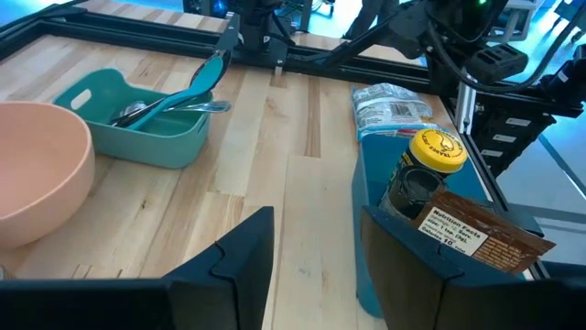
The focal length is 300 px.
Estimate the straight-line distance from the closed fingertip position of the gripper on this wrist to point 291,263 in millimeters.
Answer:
195

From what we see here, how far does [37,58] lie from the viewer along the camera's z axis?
464mm

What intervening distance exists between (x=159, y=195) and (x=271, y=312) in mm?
171

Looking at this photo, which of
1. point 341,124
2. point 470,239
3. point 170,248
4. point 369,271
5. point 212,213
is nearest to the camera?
point 369,271

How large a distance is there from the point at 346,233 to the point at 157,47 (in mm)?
464

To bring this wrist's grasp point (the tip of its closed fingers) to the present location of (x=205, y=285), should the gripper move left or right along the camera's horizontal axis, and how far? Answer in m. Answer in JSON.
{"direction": "left", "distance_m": 0.023}

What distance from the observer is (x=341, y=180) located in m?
0.375

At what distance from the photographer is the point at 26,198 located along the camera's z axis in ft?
0.938

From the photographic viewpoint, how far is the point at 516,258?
0.671ft

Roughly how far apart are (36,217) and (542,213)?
81.53 inches

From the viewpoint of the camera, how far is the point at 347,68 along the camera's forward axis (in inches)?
21.50

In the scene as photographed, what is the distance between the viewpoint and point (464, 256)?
0.068 meters

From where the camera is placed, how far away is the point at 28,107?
0.931 ft

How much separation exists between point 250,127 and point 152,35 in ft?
0.982

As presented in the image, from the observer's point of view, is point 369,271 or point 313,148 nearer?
point 369,271

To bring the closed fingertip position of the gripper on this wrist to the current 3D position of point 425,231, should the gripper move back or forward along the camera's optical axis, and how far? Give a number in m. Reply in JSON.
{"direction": "forward", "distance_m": 0.119}

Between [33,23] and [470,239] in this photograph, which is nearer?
[470,239]

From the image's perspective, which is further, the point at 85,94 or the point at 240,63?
the point at 240,63

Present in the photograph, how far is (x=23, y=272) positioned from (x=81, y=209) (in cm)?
6.8

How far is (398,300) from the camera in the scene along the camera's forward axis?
0.078 meters

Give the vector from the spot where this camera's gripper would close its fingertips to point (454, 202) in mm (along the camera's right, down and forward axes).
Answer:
(104, 5, 101)

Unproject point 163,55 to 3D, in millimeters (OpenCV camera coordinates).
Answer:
(-233, -200, 523)

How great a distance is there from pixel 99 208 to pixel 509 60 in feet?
1.490

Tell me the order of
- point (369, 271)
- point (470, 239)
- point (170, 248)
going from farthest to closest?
point (170, 248) > point (470, 239) > point (369, 271)

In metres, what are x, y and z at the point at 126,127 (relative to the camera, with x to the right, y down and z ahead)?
(-0.199, -0.048, 0.349)

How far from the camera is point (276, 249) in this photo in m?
0.298

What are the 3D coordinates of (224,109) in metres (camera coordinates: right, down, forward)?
(-0.077, -0.064, 0.326)
